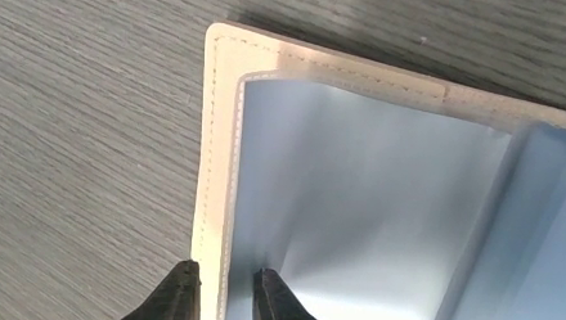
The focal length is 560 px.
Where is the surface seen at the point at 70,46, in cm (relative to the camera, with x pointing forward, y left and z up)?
(17.6, 6.8, 3.6)

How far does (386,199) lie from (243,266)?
4.1 centimetres

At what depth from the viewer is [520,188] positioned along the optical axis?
0.119 meters

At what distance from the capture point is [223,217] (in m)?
0.167

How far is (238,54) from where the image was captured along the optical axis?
0.142 metres

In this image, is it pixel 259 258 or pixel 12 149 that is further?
pixel 12 149

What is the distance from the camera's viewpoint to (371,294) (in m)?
0.145

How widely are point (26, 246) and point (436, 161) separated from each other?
18.9cm

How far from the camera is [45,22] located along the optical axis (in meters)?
0.177

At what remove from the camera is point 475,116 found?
0.394 ft

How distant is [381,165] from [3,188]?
0.173 meters

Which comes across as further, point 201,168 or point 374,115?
point 201,168

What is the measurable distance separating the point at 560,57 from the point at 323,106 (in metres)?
0.048

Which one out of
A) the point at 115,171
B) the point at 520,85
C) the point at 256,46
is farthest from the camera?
the point at 115,171

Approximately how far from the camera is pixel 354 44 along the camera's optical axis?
0.132m

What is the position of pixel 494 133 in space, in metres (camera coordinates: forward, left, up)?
(0.119, -0.043, 0.005)

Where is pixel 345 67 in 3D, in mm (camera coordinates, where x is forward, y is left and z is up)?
(129, -14, 21)

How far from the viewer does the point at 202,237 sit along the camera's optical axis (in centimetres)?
17.7

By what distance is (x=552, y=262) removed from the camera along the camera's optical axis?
0.393 feet

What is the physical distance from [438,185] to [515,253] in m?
0.022

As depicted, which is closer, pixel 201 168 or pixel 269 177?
pixel 269 177

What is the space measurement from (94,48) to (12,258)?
0.429 ft

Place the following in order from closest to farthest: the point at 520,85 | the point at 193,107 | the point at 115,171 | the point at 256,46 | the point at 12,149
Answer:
the point at 520,85 < the point at 256,46 < the point at 193,107 < the point at 115,171 < the point at 12,149
